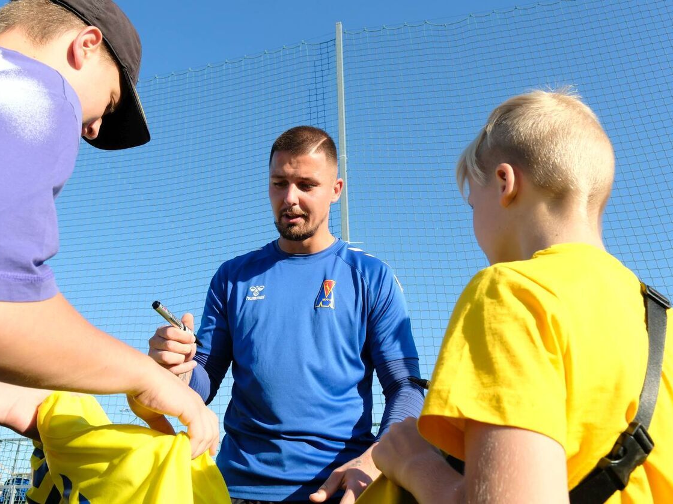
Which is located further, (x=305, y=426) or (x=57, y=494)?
(x=305, y=426)

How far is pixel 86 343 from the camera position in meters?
0.83

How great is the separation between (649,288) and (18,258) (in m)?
0.89

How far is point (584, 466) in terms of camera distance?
0.81 metres

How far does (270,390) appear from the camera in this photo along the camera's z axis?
194 centimetres

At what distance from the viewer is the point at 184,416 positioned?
3.75 ft

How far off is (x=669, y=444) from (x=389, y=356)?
48.1 inches

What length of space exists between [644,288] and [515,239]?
0.21 metres

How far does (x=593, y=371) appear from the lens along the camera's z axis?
80cm

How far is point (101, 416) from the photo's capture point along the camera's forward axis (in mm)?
1474

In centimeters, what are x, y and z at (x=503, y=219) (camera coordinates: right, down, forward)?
(29, -6, 106)

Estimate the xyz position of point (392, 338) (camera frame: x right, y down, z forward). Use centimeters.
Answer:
(19, 29, 207)

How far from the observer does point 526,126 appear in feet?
3.52

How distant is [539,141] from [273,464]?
4.16 feet

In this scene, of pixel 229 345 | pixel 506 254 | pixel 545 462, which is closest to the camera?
pixel 545 462

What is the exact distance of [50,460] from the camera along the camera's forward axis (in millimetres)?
1315

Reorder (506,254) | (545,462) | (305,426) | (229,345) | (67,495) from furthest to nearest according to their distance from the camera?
(229,345) → (305,426) → (67,495) → (506,254) → (545,462)

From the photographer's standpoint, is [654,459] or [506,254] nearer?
[654,459]

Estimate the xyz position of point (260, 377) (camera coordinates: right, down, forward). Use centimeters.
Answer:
(-24, 41, 197)

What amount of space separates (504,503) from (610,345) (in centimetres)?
26

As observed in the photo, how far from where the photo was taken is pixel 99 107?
1.17 metres

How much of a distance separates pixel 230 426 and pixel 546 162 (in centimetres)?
139

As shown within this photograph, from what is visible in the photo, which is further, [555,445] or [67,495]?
[67,495]
